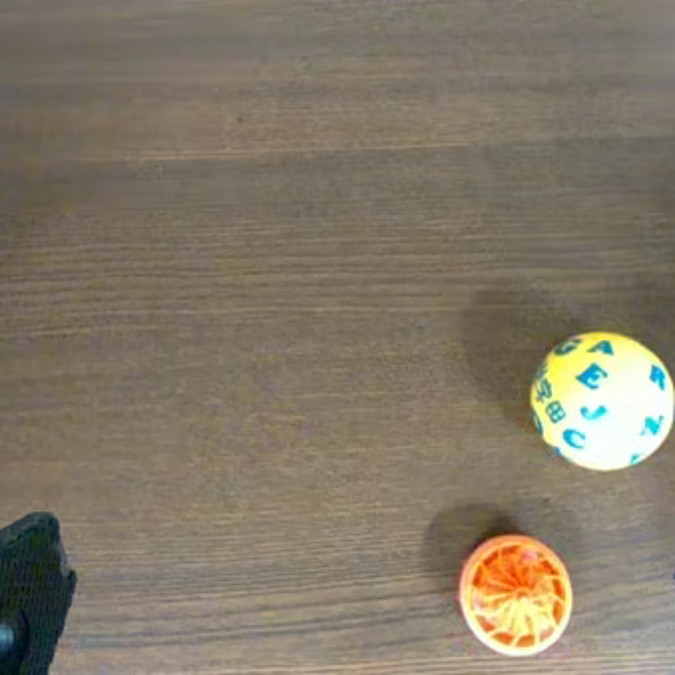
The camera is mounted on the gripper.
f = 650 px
From the orange lattice toy located at 512,586 to the yellow ball located at 602,395: what is the 3D move in camera-relative left/right, up/down and forward/back?
A) left: 38 millimeters, then down: 90 millimeters, then back: 9 millimeters
B) left: 38 millimeters, then up: 90 millimeters, then back: 9 millimeters
C) right: 38 millimeters, then down: 90 millimeters, then back: 9 millimeters
D) right: 38 millimeters, then up: 90 millimeters, then back: 9 millimeters
Answer: D
Is the yellow ball too wide to grasp if the fingers open to 38 millimeters?
A) No
B) Yes
Answer: B
